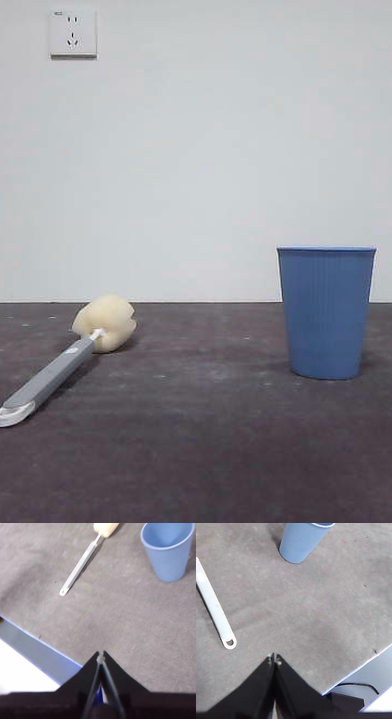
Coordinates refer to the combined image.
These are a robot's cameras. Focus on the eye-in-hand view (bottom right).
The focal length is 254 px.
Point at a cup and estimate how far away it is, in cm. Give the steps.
Location: (306, 528)
Edge pixels: (286, 524), (323, 536)
Apparent size = sqrt((323 - 286)^2 + (536 - 524)^2) = 39 px
True size ≈ 7.1 cm
Distance from the camera = focal length * true size / apparent size = 254 * 7.1 / 39 = 46.2 cm
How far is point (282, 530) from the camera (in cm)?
56.9
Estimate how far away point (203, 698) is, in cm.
32.2
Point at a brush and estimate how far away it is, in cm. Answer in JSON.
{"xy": [203, 583], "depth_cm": 39.5}
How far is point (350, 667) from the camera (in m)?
0.43
